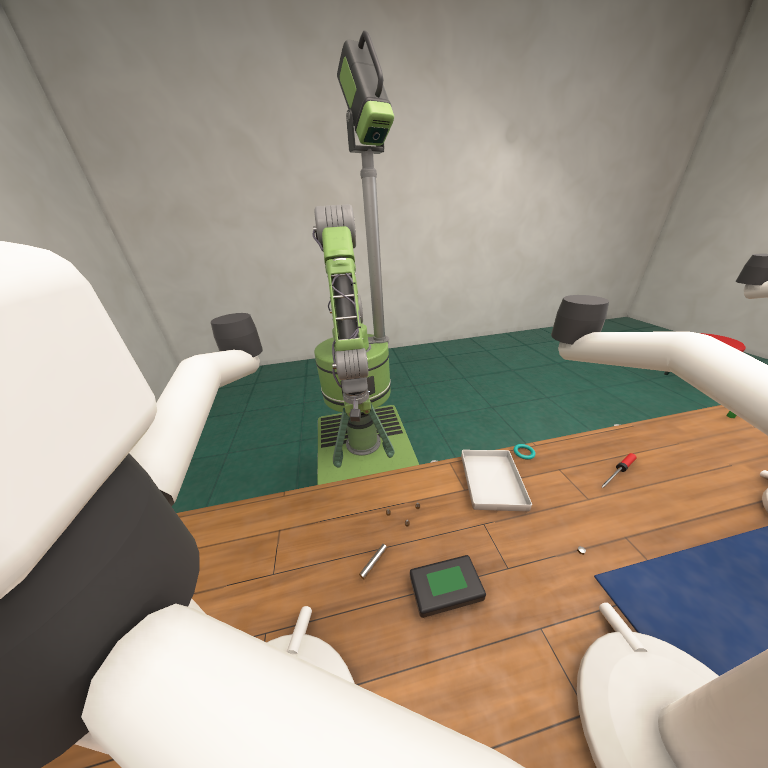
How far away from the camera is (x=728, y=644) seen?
1.934ft

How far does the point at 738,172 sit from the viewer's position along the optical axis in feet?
10.322

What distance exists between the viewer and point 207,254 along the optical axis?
9.895 feet

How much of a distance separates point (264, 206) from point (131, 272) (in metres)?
1.589

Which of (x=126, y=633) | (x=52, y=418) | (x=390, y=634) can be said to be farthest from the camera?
(x=390, y=634)

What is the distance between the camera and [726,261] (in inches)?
131.75

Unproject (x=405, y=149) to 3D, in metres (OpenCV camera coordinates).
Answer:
(0.226, -2.470, 2.908)

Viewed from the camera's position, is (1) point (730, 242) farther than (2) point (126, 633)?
Yes

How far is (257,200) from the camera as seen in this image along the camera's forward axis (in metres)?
2.872

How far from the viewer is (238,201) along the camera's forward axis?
284.6cm

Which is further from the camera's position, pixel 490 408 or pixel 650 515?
pixel 490 408

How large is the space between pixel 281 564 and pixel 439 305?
3.605m

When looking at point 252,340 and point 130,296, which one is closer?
point 252,340

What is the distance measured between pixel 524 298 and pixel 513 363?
128.0cm

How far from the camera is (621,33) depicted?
9.162 ft

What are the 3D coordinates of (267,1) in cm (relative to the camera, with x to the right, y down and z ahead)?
(-95.1, -312.2, 225.4)

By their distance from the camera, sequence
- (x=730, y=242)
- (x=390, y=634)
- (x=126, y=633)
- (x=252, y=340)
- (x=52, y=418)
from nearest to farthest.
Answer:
(x=52, y=418) → (x=126, y=633) → (x=252, y=340) → (x=390, y=634) → (x=730, y=242)

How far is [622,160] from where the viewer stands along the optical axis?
3.382 metres

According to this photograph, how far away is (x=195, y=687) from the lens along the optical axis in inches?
5.14

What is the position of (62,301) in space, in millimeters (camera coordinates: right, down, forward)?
(-165, -42, 142)

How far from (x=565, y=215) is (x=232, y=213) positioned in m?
4.011

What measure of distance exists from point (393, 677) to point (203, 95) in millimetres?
4008

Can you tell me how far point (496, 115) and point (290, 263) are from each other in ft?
8.889
